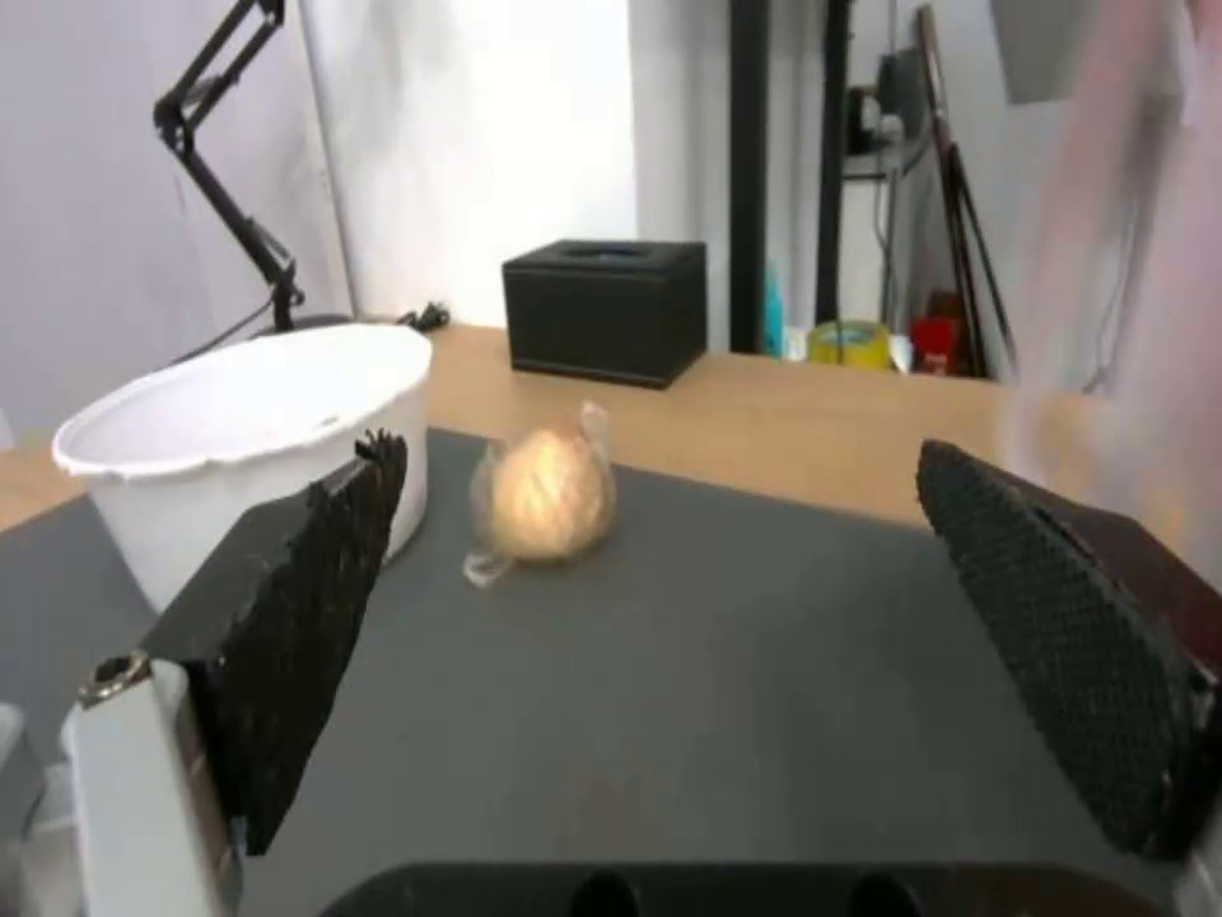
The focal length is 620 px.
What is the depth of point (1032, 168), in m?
2.276
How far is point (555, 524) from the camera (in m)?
0.386
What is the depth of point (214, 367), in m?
0.497
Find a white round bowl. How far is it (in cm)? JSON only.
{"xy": [269, 422], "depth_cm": 51.9}
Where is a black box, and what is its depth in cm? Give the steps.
Location: (600, 310)
Edges: (507, 314), (705, 314)
Size in pixels = 705 - 507 = 198 px
Real size ≈ 22.4 cm
Distance = focal length · real size / size in pixels = 620 · 22.4 / 198 = 70.1 cm
